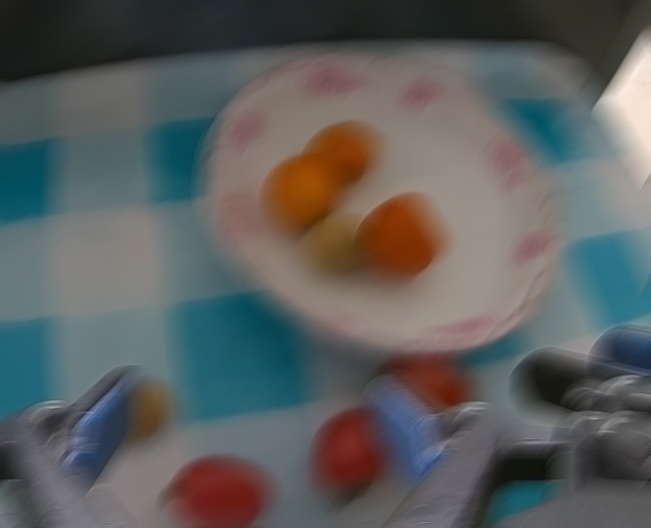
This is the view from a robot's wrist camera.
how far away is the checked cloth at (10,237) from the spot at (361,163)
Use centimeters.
18.4 centimetres
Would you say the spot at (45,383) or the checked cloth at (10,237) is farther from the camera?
The checked cloth at (10,237)
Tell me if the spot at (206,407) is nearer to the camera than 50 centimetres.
Yep
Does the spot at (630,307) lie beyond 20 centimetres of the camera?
Yep
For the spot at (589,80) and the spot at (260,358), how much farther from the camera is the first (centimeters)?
20.2 centimetres
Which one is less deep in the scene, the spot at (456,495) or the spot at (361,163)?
The spot at (456,495)
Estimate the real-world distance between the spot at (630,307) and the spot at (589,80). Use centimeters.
25.5 centimetres
